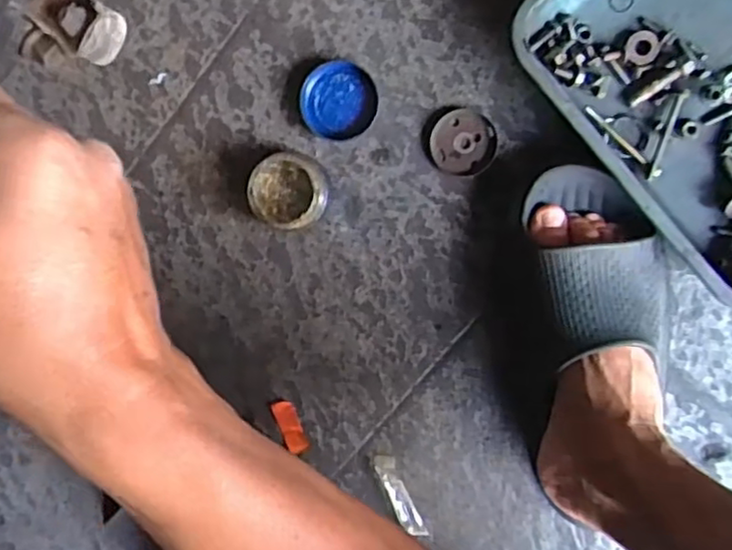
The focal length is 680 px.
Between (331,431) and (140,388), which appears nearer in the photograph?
(140,388)

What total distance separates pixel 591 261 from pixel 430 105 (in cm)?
17.4

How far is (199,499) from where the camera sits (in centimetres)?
21.9

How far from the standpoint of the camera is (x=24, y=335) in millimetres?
202

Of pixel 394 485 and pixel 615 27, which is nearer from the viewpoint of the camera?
pixel 615 27

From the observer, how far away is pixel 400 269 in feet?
1.79

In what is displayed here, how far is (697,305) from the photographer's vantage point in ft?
1.70

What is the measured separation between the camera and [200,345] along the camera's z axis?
0.58m

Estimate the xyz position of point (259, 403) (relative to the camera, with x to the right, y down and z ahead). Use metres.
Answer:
(-0.091, 0.110, 0.579)

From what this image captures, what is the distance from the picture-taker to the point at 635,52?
1.651ft

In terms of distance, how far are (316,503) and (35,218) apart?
0.435ft

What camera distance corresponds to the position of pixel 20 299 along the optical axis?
20.0 centimetres

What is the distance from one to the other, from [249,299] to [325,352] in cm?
7.8

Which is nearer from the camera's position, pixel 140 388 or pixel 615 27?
pixel 140 388

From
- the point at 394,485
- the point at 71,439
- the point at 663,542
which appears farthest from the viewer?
the point at 394,485

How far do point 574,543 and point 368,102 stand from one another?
388 millimetres

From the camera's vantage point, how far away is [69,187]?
0.682 feet

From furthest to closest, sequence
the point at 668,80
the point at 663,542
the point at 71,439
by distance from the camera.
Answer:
the point at 668,80 > the point at 663,542 > the point at 71,439

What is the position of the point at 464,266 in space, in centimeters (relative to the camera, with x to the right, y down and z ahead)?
(7.8, -0.7, 53.4)

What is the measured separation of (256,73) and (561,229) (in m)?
0.27

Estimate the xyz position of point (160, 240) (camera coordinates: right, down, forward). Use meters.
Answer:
(-0.173, -0.029, 0.572)

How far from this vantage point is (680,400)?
522 mm

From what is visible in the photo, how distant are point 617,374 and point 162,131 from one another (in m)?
0.40
